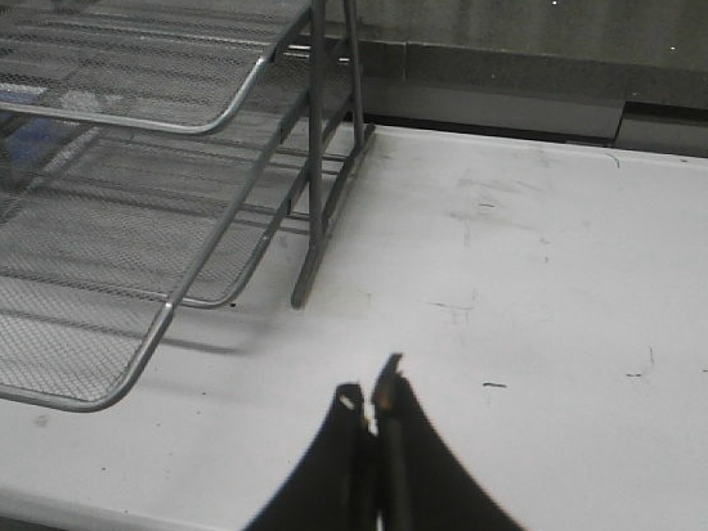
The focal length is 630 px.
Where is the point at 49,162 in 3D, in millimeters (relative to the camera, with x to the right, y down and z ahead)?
(-281, -95, 594)

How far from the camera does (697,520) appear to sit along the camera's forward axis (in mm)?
353

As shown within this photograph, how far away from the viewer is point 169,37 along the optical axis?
1.536 ft

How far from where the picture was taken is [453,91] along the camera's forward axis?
65.4cm

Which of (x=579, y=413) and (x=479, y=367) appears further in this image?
(x=479, y=367)

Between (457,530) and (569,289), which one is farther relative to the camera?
(569,289)

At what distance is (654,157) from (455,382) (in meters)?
0.375

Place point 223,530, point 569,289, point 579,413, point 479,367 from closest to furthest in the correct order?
point 223,530 < point 579,413 < point 479,367 < point 569,289

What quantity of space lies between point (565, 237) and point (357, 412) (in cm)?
48.7

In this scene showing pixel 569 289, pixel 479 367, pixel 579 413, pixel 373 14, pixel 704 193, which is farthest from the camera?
pixel 373 14

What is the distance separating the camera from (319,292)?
1.619ft

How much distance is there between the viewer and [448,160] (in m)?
0.642

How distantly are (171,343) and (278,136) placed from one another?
0.540ft

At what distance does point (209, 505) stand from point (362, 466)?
1.000 ft

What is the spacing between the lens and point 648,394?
419 millimetres

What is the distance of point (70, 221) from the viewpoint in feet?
1.795

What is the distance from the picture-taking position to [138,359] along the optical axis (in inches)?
12.59

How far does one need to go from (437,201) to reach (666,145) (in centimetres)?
25.7

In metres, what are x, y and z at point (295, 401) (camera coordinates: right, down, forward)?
(-0.038, 0.089, 0.414)

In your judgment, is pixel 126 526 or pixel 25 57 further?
pixel 25 57

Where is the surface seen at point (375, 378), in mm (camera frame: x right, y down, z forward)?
(14, 76, 429)

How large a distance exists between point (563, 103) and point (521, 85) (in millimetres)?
48

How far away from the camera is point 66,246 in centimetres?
52.2
